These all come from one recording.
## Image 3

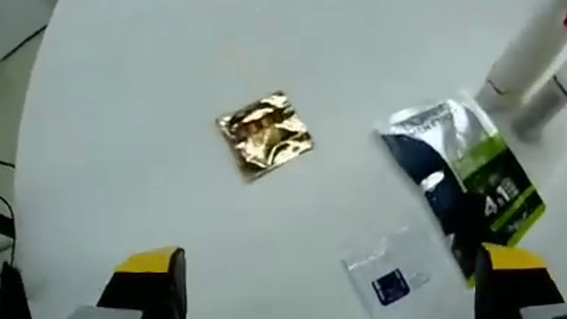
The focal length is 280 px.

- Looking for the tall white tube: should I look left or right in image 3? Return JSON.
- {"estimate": "right"}
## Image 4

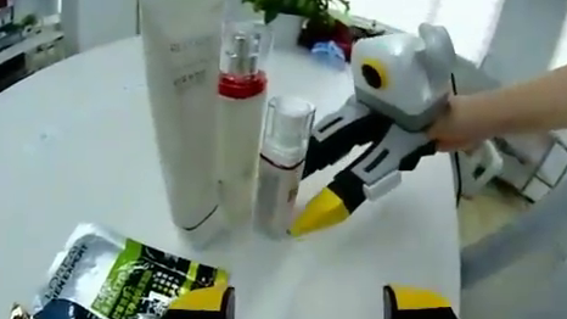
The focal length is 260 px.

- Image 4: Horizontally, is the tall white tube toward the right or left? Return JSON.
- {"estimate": "left"}
